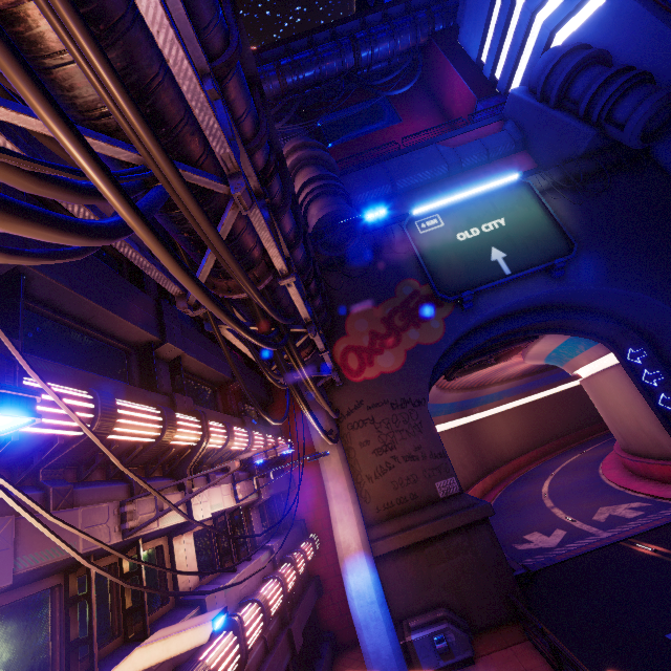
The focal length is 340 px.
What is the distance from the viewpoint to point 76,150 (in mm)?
1943

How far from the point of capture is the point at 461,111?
33469 mm

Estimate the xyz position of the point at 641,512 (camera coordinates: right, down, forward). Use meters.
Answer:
(17.04, 9.85, 18.70)

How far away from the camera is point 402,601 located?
13.3m

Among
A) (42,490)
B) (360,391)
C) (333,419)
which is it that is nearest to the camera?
(42,490)

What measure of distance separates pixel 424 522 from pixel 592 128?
72.6 feet

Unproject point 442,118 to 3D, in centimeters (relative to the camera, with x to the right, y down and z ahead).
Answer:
(1171, -2359, 3656)

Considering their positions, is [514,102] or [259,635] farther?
[514,102]

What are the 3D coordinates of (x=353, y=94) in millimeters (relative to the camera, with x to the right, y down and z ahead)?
(2162, -28351, 39531)

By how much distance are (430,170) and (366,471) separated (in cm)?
1972

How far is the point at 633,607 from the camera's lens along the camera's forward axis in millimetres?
11398

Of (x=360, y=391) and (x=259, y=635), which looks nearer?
(x=259, y=635)

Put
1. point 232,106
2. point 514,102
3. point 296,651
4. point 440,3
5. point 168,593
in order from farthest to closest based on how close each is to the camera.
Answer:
point 440,3, point 514,102, point 296,651, point 232,106, point 168,593

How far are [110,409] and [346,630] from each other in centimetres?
1595

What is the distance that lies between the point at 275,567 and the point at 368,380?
8708mm

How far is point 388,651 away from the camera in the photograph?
395 inches

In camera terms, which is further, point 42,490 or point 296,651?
point 296,651

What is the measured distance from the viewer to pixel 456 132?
24453 mm

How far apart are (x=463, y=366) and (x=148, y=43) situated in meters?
22.9

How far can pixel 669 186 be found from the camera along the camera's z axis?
1870 cm

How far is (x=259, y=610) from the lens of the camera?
332 inches

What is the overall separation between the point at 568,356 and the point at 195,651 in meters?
29.3

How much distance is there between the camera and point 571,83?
19062mm
